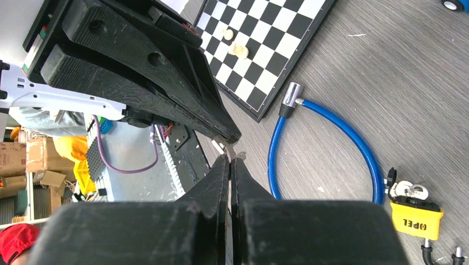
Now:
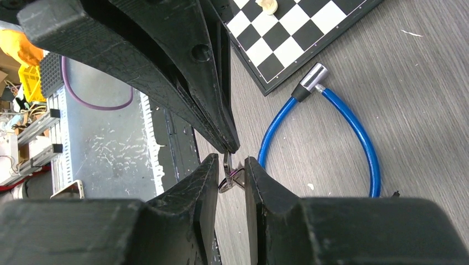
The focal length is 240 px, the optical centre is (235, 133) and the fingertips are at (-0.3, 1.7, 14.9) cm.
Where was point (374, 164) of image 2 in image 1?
[365, 150]
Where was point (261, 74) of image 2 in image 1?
[251, 106]
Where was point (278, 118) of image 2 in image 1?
[275, 136]
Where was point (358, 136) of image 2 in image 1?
[343, 130]
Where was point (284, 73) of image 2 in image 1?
[268, 99]
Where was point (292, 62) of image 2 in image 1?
[272, 88]
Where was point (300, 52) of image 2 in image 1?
[275, 78]
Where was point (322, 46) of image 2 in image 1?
[290, 68]
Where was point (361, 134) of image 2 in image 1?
[346, 128]
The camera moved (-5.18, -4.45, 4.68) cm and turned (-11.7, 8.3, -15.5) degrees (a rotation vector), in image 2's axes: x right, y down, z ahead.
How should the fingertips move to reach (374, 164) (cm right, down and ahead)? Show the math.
Match in image 1: (365, 150)
Lens distortion: small
Corrected for the turn = (365, 150) rotated by (11.7, -8.3, 15.5) degrees = (321, 129)
Shift in x = 321 − 374 = -53 px
Pixels from centre = 321 − 235 = 86 px
Depth = (focal length × move right − pixels from centre × move ahead) / shift = (240 × (-5.18) − 86 × 4.68) / (-53) = (-1243.2 − 402.48) / (-53) = -1645.68 / (-53) = 31.1 cm
Right of the camera = (x − centre x) × depth / focal length = (374 − 235) × 31.1 / 240 = 18.0 cm
Down from the camera = (y − centre y) × depth / focal length = (164 − 133) × 31.1 / 240 = 4.0 cm
Offset = (right, down, depth) − fingertips = (18.0, 4.0, 31.1) − (-0.3, 1.7, 14.9) = (18.3, 2.3, 16.2) cm
Between the fingers? no
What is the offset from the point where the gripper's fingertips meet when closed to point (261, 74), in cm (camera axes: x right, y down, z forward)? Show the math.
Match in image 1: (251, 106)
Lens distortion: small
Corrected for the turn = (251, 106) rotated by (11.7, -8.3, 15.5) degrees = (230, 56)
Shift in x = 230 − 261 = -31 px
Pixels from centre = 230 − 235 = -5 px
Depth = (focal length × move right − pixels from centre × move ahead) / shift = (240 × (-5.18) − (-5) × 4.68) / (-31) = (-1243.2 − (-23.4)) / (-31) = -1219.8 / (-31) = 39.3 cm
Right of the camera = (x − centre x) × depth / focal length = (261 − 235) × 39.3 / 240 = 4.3 cm
Down from the camera = (y − centre y) × depth / focal length = (74 − 133) × 39.3 / 240 = -9.7 cm
Offset = (right, down, depth) − fingertips = (4.3, -9.7, 39.3) − (-0.3, 1.7, 14.9) = (4.6, -11.4, 24.4) cm
Between the fingers? no
